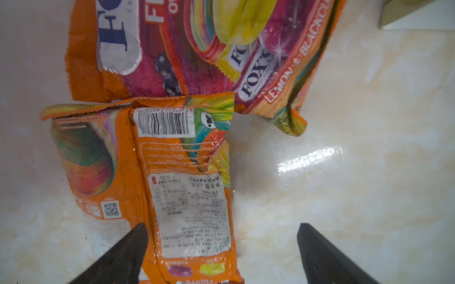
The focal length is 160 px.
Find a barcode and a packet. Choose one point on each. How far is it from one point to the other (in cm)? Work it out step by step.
Barcode: pixel (158, 122), depth ~ 9.2 cm
Packet: pixel (144, 150), depth ~ 9.9 cm
Difference across the image ~ 1.9 cm
Depth difference = 9.9 - 9.2 = 0.7 cm
Distance = sqrt(difference across the image**2 + depth difference**2) = sqrt(1.9**2 + 0.7**2) = 2.0 cm
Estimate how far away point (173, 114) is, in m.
0.089
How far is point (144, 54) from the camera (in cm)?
9.0
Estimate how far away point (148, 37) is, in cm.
8.6
